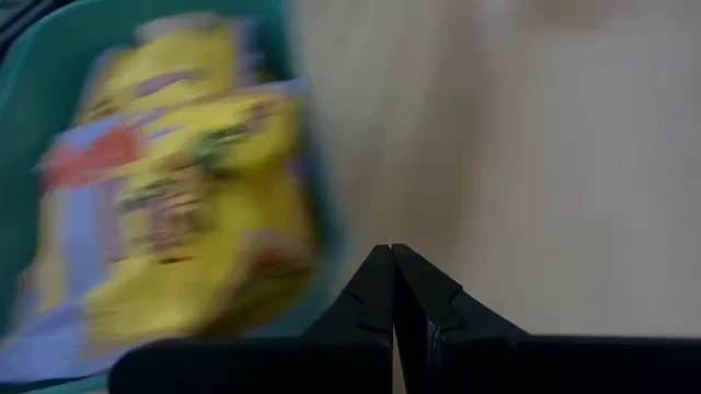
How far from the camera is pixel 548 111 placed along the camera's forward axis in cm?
18.4

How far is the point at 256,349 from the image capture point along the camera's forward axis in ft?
0.116

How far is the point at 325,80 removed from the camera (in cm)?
20.4

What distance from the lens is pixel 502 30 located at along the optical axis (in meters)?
0.221

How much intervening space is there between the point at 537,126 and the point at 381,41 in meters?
0.106

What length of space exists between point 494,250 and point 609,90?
0.398ft

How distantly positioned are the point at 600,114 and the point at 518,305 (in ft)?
0.383

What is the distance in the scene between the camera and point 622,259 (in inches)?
5.56

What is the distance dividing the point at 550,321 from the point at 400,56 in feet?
0.528

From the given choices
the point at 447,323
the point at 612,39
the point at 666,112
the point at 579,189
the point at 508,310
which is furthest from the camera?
the point at 612,39

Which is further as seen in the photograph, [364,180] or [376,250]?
[364,180]

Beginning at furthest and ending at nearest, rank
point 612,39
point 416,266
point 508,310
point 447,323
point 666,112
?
point 612,39 > point 666,112 > point 508,310 > point 416,266 > point 447,323

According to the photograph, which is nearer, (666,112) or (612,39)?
(666,112)

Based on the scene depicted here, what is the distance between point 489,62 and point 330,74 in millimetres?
93

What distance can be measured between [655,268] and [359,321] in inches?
5.56

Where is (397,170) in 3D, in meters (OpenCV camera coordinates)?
(0.021, -0.014, 0.169)

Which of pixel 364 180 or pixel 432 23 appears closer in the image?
pixel 364 180

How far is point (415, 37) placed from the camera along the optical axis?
0.724ft

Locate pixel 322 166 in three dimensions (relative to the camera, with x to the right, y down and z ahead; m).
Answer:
(-0.015, -0.016, 0.173)

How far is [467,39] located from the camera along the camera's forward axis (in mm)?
217

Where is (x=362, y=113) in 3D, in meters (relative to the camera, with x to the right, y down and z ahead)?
(0.005, -0.047, 0.189)

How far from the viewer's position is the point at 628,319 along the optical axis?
13.0cm

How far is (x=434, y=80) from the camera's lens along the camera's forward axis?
0.200 meters
